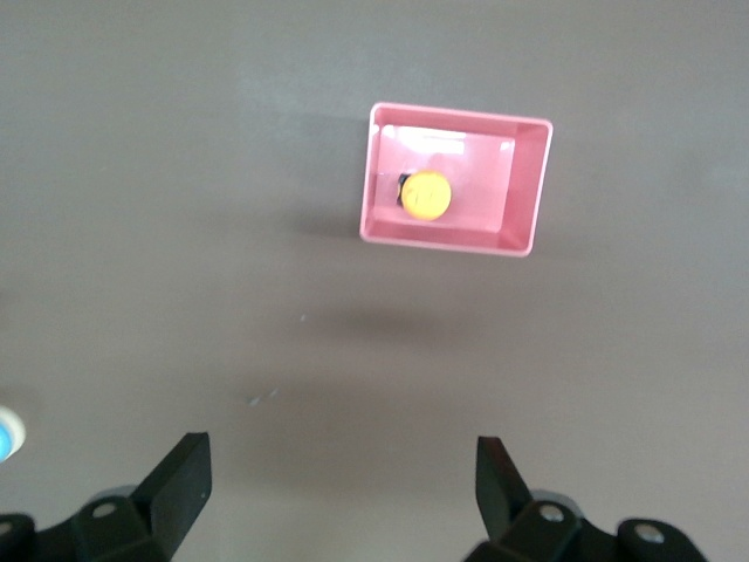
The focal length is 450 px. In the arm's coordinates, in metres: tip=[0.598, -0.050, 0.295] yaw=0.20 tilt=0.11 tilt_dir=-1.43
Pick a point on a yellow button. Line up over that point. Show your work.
Yellow button: at (425, 192)
Going straight down, the gripper lands at: (365, 276)
Offset right in the image ≈ 0.050 m
Offset up in the image ≈ 0.085 m
Image right, in the arm's axes = (cos(yaw), sin(yaw)) = (cos(0.20), sin(0.20)) = (0.980, 0.199)
Image up, in the arm's axes = (-sin(yaw), cos(yaw)) = (-0.199, 0.980)
Move = offset right * image right + offset up * image up = 0.050 * (0.980, 0.199) + 0.085 * (-0.199, 0.980) = (0.032, 0.093) m
Target = tip + move = (0.598, -0.050) + (0.032, 0.093) = (0.630, 0.043) m
Length of the move = sqrt(0.032^2 + 0.093^2) = 0.098 m
Already lined up (within 0.02 m)? 0.098 >= 0.02, so no
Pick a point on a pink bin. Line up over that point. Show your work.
Pink bin: at (489, 157)
Going straight down, the gripper lands at: (365, 276)
Offset right in the image ≈ 0.119 m
Offset up in the image ≈ 0.115 m
Image right, in the arm's axes = (cos(yaw), sin(yaw)) = (cos(0.20), sin(0.20)) = (0.980, 0.199)
Image up, in the arm's axes = (-sin(yaw), cos(yaw)) = (-0.199, 0.980)
Move = offset right * image right + offset up * image up = 0.119 * (0.980, 0.199) + 0.115 * (-0.199, 0.980) = (0.094, 0.136) m
Target = tip + move = (0.598, -0.050) + (0.094, 0.136) = (0.692, 0.086) m
Length of the move = sqrt(0.094^2 + 0.136^2) = 0.165 m
Already lined up (within 0.02 m)? 0.165 >= 0.02, so no
